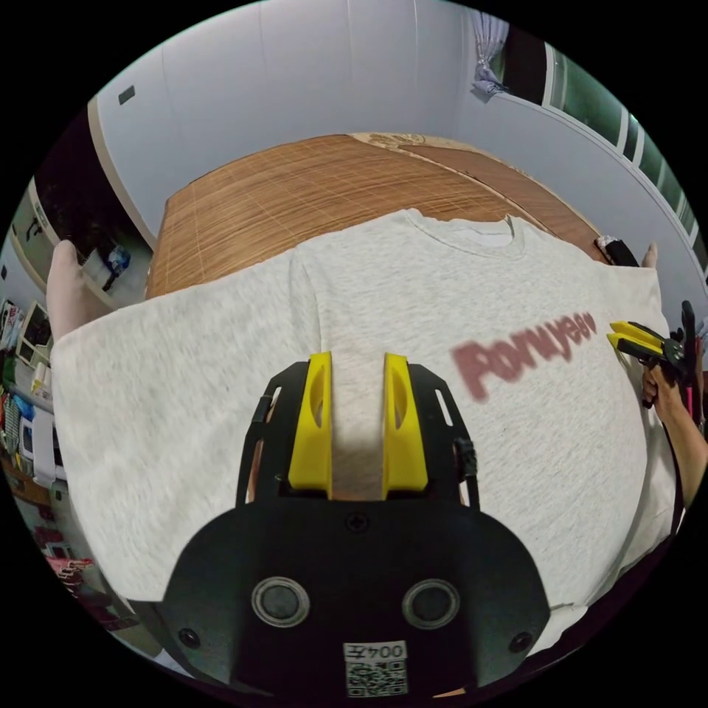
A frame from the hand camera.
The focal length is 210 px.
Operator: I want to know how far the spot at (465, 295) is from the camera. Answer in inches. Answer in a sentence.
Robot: The range from the camera to the spot at (465, 295) is 9.2 in.
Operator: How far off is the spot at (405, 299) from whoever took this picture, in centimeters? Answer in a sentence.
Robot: The estimated depth of the spot at (405, 299) from the camera is 22.7 cm.
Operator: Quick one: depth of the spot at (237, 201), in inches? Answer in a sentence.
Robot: The spot at (237, 201) has a depth from the camera of 14.5 in.
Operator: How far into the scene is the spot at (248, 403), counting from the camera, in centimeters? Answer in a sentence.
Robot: Measured from the camera, the spot at (248, 403) is 17.1 cm away.
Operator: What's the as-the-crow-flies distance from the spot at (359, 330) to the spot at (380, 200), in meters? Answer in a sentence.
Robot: The 3D distance between the spot at (359, 330) and the spot at (380, 200) comes to 0.314 m.
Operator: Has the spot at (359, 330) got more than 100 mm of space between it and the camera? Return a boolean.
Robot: true
